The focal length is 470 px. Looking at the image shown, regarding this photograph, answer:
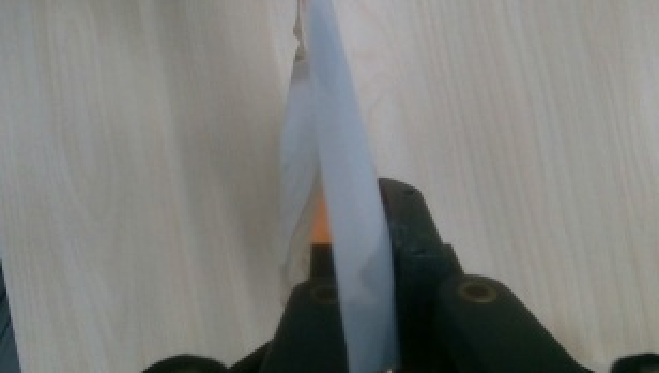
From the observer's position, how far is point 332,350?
0.062m

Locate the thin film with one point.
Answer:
(334, 217)

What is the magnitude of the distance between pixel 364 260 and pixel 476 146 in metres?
0.263

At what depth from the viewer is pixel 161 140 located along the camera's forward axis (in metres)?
0.300

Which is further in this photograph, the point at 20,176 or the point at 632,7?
the point at 632,7

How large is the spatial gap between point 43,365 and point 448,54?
1.085 feet

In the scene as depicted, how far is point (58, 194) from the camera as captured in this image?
0.293 meters

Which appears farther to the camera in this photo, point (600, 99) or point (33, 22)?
point (600, 99)

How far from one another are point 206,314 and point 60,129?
0.489 feet

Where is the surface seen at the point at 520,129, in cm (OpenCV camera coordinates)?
(13.4, -4.0, 32.3)

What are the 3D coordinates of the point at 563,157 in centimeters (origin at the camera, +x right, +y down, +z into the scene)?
(16.6, -2.0, 32.6)

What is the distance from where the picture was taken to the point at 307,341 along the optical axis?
64mm

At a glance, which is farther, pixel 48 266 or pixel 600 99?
pixel 600 99

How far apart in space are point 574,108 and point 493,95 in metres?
0.061

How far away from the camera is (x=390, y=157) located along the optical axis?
31.4cm

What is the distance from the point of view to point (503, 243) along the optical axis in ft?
1.053

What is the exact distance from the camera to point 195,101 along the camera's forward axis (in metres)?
0.303

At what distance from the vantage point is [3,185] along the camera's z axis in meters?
0.290
